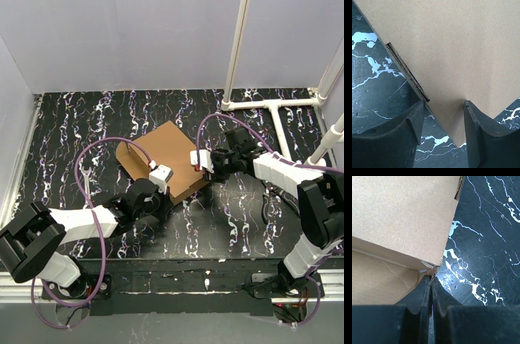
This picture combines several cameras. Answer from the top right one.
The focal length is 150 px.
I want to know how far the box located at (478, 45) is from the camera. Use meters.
It's about 0.147 meters away.
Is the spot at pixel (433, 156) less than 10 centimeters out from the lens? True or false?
False.
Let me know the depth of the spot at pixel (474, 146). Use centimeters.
Somewhere near 7.8 centimeters.
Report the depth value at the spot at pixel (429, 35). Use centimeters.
That's 13.6 centimeters.
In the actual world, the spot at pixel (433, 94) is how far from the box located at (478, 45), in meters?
My estimate is 0.064 meters.
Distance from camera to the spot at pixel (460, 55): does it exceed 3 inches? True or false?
True.
